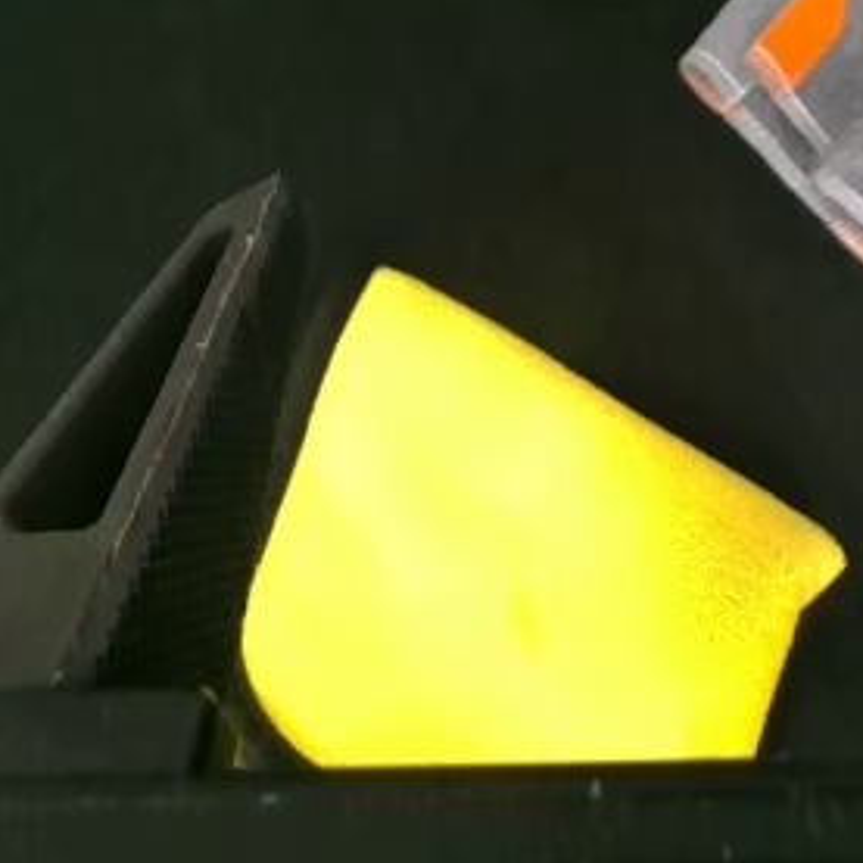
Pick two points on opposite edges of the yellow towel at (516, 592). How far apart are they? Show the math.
True size ≈ 12.6 cm
Edges: (291, 486), (764, 710)
Size in pixels = sqrt((764 - 291)^2 + (710 - 486)^2) = 523 px
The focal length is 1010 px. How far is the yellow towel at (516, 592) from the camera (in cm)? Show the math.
Distance = focal length * true size / size in pixels = 1010 * 12.6 / 523 = 24.3 cm
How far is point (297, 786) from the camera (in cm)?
5.6
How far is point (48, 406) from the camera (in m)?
0.290
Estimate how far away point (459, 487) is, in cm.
24.9
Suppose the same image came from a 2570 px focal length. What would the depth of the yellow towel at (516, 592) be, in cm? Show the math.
Distance = focal length * true size / size in pixels = 2570 * 12.6 / 523 = 61.9 cm
